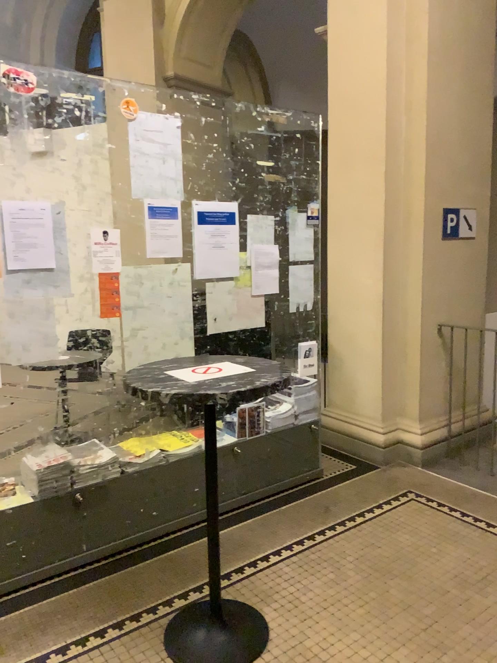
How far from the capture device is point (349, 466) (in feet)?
13.0

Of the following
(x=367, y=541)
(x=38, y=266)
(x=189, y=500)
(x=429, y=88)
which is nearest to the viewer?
(x=38, y=266)

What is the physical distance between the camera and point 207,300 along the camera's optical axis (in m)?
3.12

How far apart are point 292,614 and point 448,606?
69cm

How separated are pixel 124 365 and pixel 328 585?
1.46 m

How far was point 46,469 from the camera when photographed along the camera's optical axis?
2.64 meters

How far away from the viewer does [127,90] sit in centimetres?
269

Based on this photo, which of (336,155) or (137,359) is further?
(336,155)

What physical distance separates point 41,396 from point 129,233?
0.91m

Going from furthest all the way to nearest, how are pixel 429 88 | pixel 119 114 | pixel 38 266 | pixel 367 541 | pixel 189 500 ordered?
pixel 429 88
pixel 189 500
pixel 367 541
pixel 119 114
pixel 38 266

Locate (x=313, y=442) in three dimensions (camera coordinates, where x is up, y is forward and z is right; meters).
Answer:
(-0.81, 3.74, 0.45)

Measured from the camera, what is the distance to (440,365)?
13.6 ft

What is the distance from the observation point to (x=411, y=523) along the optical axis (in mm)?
3111

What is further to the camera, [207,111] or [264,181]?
[264,181]

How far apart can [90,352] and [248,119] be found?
5.19 ft

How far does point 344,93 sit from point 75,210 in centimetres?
232

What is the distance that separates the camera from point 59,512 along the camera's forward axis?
2711mm

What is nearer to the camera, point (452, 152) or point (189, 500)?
point (189, 500)

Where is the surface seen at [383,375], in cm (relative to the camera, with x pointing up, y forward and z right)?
(-37, 399, 99)

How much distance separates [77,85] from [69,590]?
92.9 inches

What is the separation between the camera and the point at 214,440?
3.15 metres

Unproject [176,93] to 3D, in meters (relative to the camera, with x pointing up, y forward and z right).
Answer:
(1.20, 2.85, -0.37)

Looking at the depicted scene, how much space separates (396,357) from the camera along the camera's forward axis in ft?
13.0
